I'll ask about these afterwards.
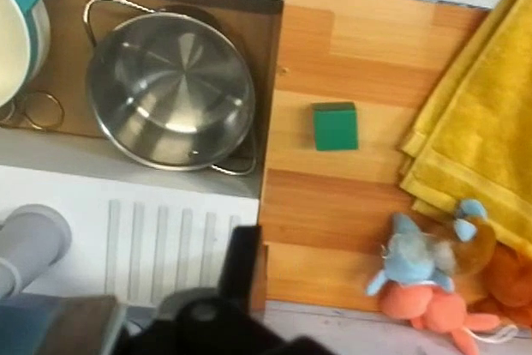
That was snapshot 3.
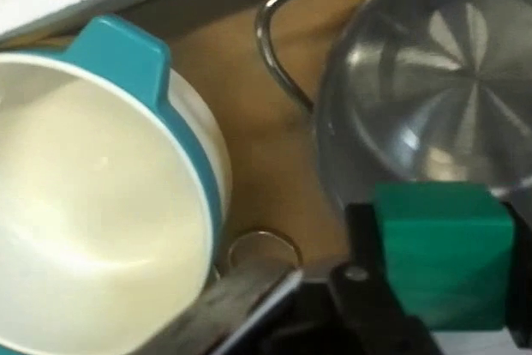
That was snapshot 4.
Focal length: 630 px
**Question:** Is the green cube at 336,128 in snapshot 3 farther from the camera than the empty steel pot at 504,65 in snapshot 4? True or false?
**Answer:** true

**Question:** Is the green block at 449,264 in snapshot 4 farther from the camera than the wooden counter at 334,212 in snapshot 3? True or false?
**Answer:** false

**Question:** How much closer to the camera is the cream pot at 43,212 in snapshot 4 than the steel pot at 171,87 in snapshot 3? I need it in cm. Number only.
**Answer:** 21.5

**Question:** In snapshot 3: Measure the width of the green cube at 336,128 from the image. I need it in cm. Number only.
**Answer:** 3.3

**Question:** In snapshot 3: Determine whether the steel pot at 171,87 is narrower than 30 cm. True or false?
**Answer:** true

